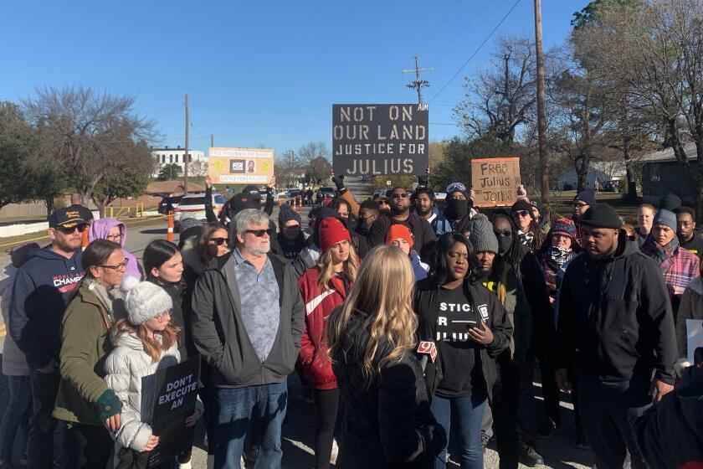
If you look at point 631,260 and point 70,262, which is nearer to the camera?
point 631,260

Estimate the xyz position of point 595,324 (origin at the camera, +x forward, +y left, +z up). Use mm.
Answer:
(3182, -1444, -532)

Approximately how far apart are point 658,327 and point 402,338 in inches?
65.6

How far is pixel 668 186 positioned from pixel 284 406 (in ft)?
125

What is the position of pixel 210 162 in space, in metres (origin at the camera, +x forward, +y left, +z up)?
(9.58, 2.51, 1.29)

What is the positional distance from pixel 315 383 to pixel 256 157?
692cm

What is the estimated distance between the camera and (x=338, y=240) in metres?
3.78

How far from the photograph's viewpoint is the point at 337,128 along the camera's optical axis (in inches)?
355

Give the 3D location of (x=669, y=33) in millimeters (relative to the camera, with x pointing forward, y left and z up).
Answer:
(19594, -11605, 7335)

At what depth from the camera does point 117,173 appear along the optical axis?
39.9 meters

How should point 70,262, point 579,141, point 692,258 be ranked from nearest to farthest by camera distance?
point 70,262
point 692,258
point 579,141

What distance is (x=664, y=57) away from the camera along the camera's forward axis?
19641mm

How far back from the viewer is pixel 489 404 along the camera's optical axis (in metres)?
3.70

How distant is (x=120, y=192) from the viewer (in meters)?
43.5

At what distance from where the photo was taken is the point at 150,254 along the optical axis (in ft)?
11.8

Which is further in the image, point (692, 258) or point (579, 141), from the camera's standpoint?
point (579, 141)

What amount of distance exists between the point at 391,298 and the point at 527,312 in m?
1.66

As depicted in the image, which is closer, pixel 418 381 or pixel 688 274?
pixel 418 381

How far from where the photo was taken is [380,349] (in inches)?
88.7

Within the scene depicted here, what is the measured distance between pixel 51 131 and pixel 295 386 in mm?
36500

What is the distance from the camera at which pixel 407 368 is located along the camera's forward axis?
2.20m

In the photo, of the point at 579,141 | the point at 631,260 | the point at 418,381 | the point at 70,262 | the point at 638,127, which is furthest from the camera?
the point at 579,141

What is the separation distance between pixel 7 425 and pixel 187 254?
1.74 m
